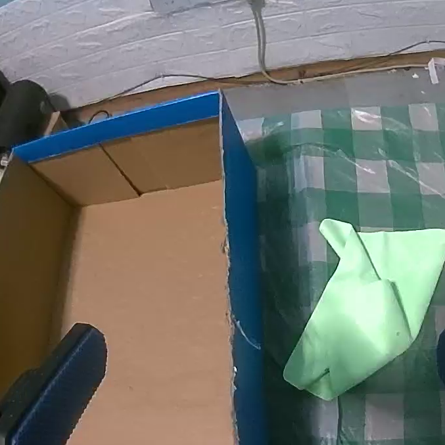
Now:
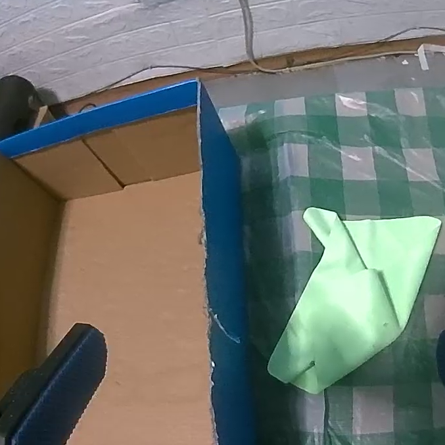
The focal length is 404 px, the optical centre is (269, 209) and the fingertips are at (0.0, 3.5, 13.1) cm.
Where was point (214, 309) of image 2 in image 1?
[237, 316]
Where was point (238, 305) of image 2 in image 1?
[256, 313]
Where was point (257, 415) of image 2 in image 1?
[270, 421]
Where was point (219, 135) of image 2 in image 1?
[238, 146]
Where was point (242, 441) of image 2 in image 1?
out of view
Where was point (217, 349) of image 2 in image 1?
[239, 355]
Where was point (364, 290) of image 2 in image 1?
[378, 300]
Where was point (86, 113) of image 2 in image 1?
[106, 121]
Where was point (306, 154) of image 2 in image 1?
[322, 166]
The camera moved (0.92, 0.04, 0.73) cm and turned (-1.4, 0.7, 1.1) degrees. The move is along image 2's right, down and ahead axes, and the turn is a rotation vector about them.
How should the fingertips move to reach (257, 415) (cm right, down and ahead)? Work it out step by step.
Same point in image 1: (270, 421)
Lens distortion: too large to triangulate
Depth: about 27.0 cm
Right of the camera: about -0.9 cm
Down from the camera: about 15.2 cm
From the fingertips = (right, down, depth) - fingertips = (-0.9, 15.2, 27.0) - (0.0, 3.5, 13.1) = (-0.9, 11.7, 13.9) cm
Is that point where the fingertips would close? no
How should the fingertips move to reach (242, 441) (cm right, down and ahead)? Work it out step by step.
Same point in image 1: out of view, so can't triangulate
Depth: about 21.8 cm
Right of the camera: about -1.7 cm
Down from the camera: about 14.2 cm
From the fingertips = (right, down, depth) - fingertips = (-1.7, 14.2, 21.8) - (0.0, 3.5, 13.1) = (-1.7, 10.7, 8.7) cm
Is that point where the fingertips would close? no
